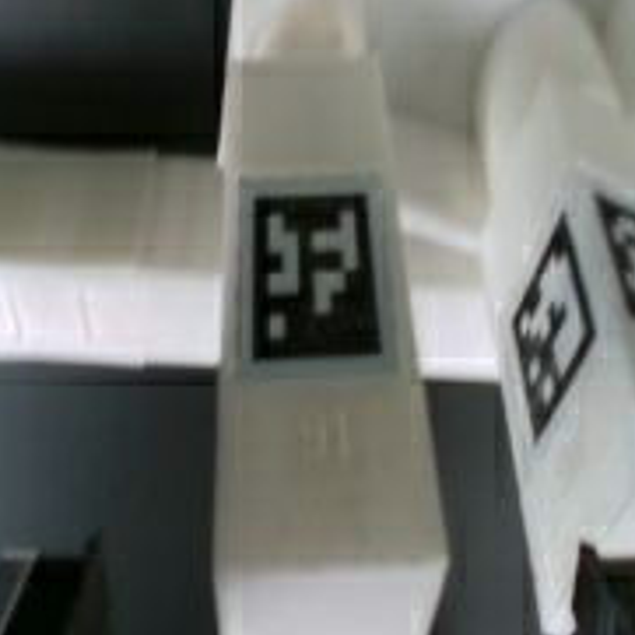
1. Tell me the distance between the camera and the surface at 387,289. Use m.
Roughly 0.089 meters.
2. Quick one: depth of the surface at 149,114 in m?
It's about 0.168 meters away.
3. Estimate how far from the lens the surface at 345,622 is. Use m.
0.078 meters, roughly.
